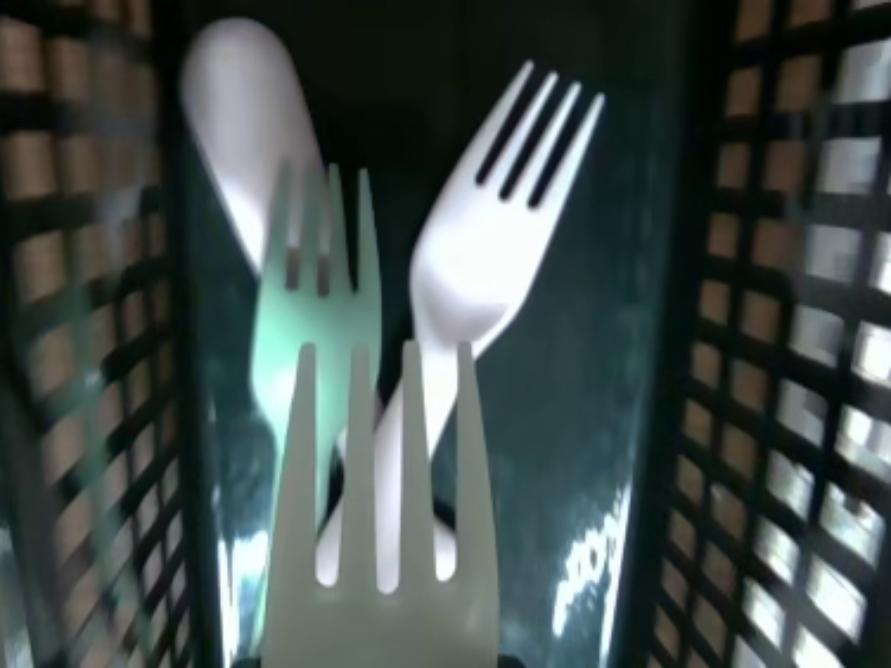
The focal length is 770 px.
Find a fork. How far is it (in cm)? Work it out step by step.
Location: (377, 662)
Opposite edges: (267, 596), (495, 601)
Apparent size = √((495 − 267)² + (601 − 596)²) = 228 px
Real size ≈ 2.6 cm
Depth = focal length × real size ÷ apparent size = 770 × 2.6 ÷ 228 = 8.8 cm
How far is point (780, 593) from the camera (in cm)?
12.9
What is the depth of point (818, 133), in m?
0.12
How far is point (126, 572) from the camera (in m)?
0.14
